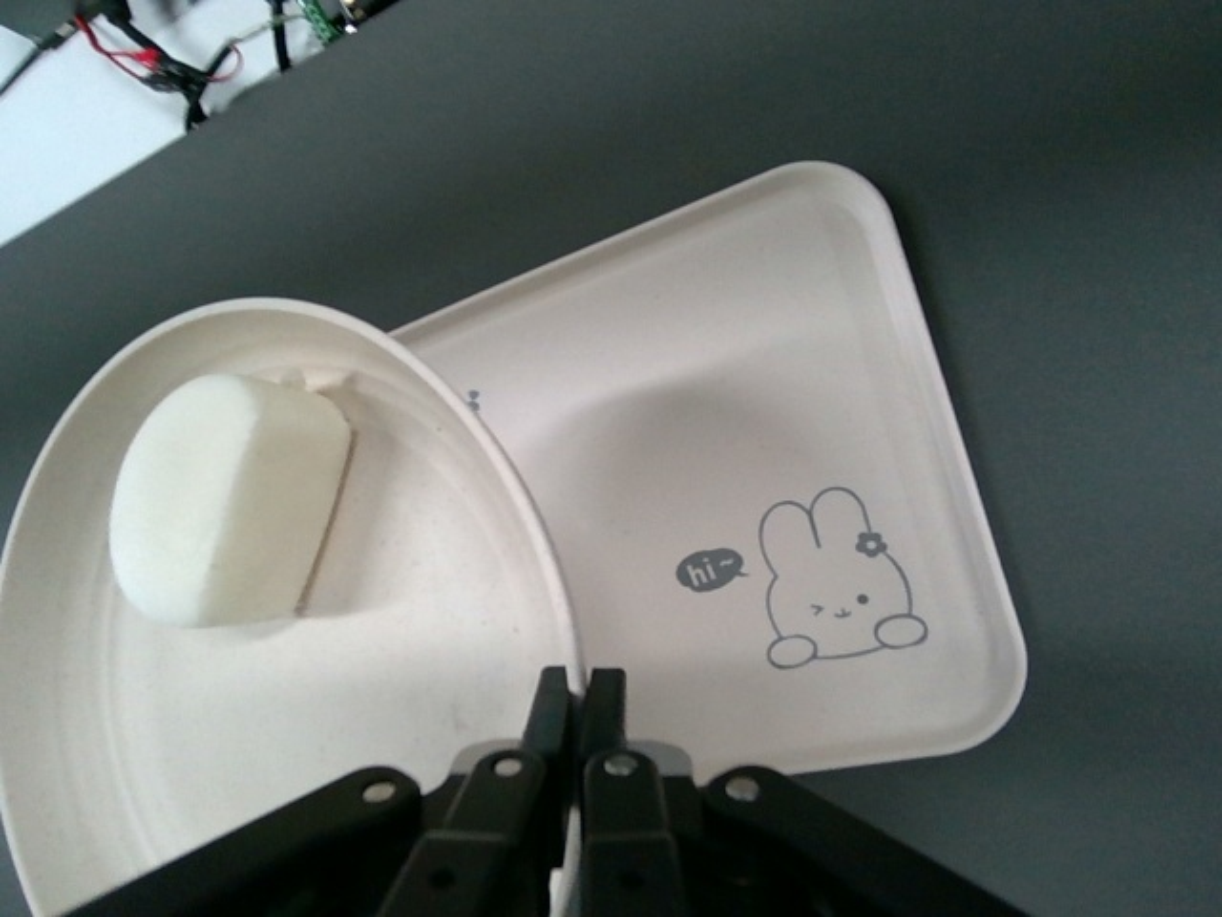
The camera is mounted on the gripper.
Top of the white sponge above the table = 16.7 centimeters.
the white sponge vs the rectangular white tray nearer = The white sponge.
